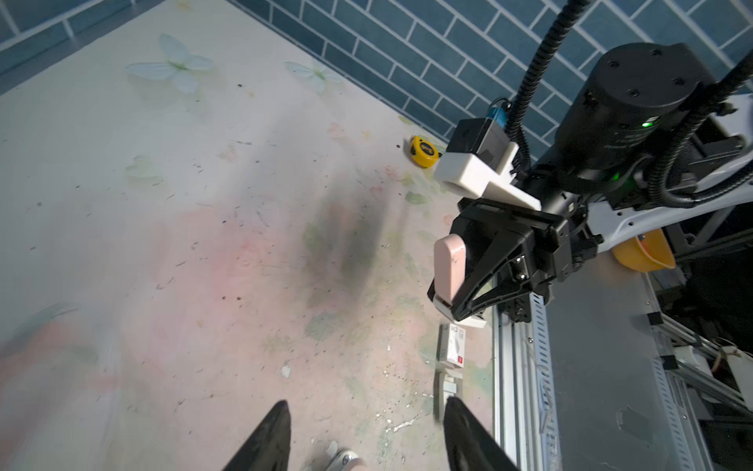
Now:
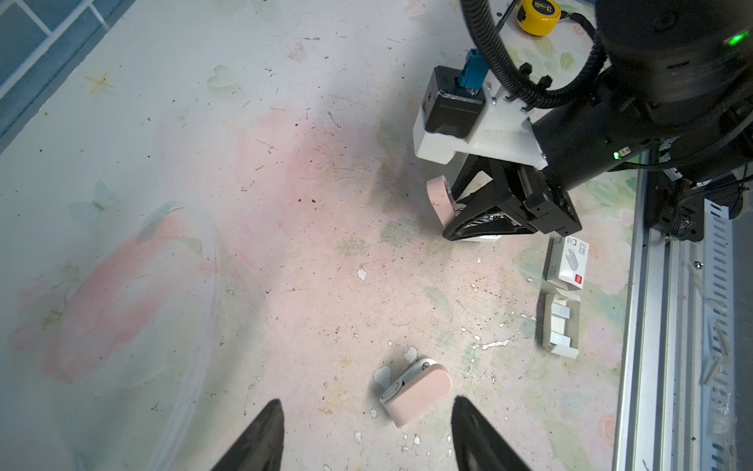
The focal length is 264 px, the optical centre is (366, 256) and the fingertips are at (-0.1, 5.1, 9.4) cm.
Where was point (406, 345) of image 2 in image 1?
[328, 440]
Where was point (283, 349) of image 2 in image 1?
[196, 467]
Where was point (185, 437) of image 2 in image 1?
out of view
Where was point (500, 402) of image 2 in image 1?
out of view
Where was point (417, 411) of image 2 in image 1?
out of view
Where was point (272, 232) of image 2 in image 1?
[190, 334]
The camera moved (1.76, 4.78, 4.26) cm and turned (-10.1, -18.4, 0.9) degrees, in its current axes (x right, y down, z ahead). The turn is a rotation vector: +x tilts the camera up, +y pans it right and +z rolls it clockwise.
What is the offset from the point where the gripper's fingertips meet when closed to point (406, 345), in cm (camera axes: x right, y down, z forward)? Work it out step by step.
Match in image 1: (328, 440)
Lens distortion: small, but non-square pixels can throw off triangulation
Depth by eye ≈ 27.5 cm
Right of the camera ≈ 4.2 cm
Down from the camera ≈ 8.7 cm
Offset = (right, down, depth) - fingertips = (4.2, 8.7, 27.5) - (-0.1, 5.1, 9.4) = (4.3, 3.6, 18.1) cm
If I closed now, would that point be between the fingertips? no
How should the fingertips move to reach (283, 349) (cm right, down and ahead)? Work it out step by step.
Match in image 1: (196, 467)
Lens distortion: small, but non-square pixels can throw off triangulation
Depth by eye ≈ 26.3 cm
Right of the camera ≈ -8.2 cm
Down from the camera ≈ 8.6 cm
Offset = (right, down, depth) - fingertips = (-8.2, 8.6, 26.3) - (-0.1, 5.1, 9.4) = (-8.1, 3.5, 16.9) cm
If I closed now, would that point be between the fingertips? no
